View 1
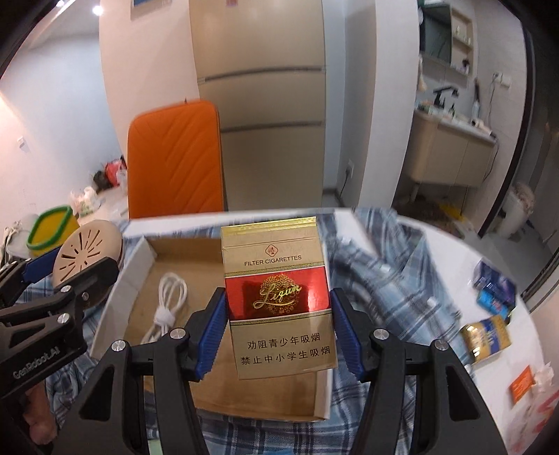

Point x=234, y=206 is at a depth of 1104 mm.
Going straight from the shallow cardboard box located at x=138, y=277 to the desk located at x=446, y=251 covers 461 mm.
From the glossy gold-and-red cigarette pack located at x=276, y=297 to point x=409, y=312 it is 162 mm.
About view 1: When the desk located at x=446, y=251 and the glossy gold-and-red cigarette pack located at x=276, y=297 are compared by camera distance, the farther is the desk.
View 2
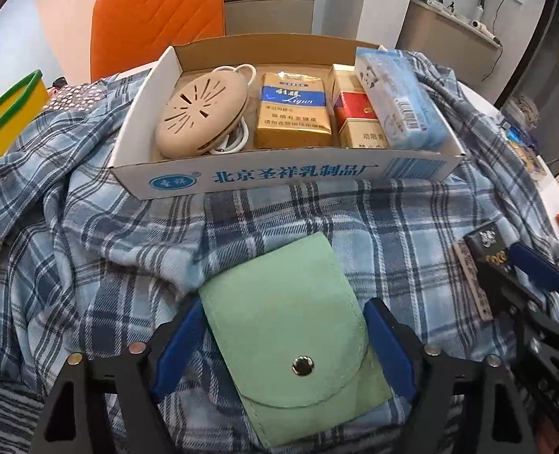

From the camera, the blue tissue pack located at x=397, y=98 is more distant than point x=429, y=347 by 54 mm.
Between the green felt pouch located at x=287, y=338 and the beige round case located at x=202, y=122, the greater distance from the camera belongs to the beige round case.
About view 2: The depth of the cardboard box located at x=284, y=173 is 141 mm.
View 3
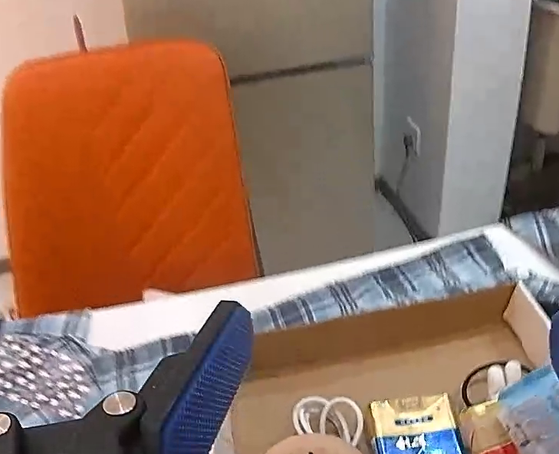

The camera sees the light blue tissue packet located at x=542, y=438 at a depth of 206 mm.
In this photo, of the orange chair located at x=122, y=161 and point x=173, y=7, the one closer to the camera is the orange chair located at x=122, y=161.
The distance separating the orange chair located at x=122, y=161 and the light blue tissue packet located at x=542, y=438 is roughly 526 mm.
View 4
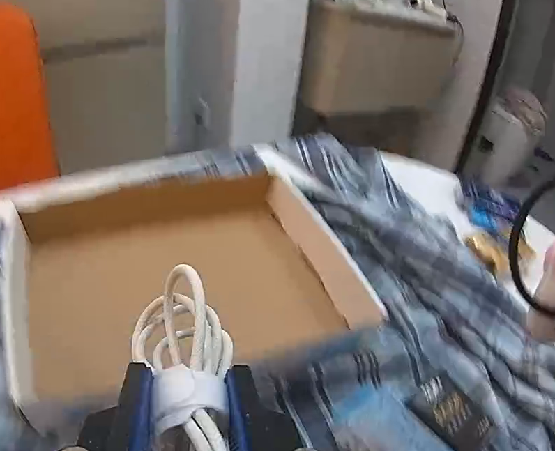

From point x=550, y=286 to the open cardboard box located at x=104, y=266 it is 311 mm.
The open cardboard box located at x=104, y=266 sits 318 mm from the camera.
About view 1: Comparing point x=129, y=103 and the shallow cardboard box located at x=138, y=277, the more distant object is point x=129, y=103.
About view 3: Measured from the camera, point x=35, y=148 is 567 mm away.
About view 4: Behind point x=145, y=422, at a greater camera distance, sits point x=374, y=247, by 291 mm.
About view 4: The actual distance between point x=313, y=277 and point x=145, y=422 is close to 273 mm.
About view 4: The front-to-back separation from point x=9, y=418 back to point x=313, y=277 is 148 mm.
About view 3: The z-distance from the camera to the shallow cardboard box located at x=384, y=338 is 342 mm.
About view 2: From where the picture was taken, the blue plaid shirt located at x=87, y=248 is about 118 mm away.
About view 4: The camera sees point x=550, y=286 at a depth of 196 mm.
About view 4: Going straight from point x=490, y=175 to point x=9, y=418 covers 2584 mm.
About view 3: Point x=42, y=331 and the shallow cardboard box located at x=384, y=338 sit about 315 mm from each other.
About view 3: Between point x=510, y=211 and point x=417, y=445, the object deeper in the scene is point x=510, y=211.
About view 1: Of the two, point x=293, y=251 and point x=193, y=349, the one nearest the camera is point x=193, y=349.
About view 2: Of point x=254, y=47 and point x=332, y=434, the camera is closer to point x=332, y=434.
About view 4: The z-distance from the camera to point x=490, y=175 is 2309 mm.
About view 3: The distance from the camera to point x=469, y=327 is 348 mm.
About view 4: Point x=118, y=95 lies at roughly 1000 mm from the camera.
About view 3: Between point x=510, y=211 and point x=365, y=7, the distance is 1073 mm.
